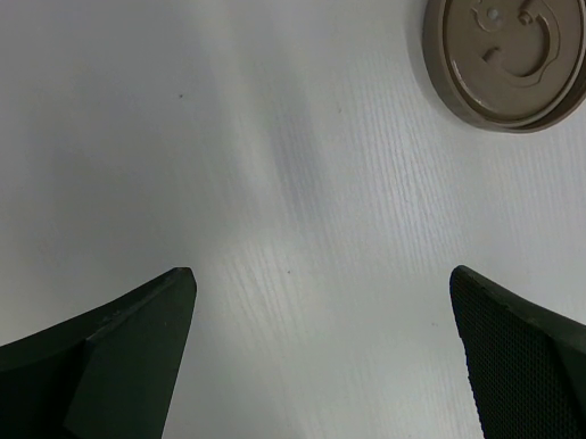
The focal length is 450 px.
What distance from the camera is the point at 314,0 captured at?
23.3 cm

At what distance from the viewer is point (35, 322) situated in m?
0.233

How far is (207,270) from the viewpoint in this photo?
24.7cm

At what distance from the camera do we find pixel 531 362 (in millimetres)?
88

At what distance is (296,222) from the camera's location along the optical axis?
25.3cm

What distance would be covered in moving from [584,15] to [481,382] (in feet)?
0.834

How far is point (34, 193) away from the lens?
22.2cm

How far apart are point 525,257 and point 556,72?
0.396ft

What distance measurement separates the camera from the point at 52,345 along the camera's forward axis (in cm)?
8.5

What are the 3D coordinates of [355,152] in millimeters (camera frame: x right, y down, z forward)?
(36, -38, 253)

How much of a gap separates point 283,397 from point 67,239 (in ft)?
0.501

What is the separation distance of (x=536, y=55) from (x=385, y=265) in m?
0.158

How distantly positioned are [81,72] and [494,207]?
9.77 inches

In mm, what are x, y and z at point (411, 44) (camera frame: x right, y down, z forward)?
(67, -99, 249)

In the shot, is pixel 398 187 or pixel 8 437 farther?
pixel 398 187

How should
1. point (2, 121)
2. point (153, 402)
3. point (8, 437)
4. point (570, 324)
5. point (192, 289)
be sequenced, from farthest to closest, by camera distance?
1. point (2, 121)
2. point (192, 289)
3. point (153, 402)
4. point (570, 324)
5. point (8, 437)

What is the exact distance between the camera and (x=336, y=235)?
0.853 feet

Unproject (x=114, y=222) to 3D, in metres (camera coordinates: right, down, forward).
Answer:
(-0.091, 0.001, 0.232)

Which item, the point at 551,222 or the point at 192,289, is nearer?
the point at 192,289

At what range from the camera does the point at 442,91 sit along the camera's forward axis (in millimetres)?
253

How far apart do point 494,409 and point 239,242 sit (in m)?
0.165

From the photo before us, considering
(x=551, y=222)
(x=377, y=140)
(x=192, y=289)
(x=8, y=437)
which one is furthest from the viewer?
(x=551, y=222)
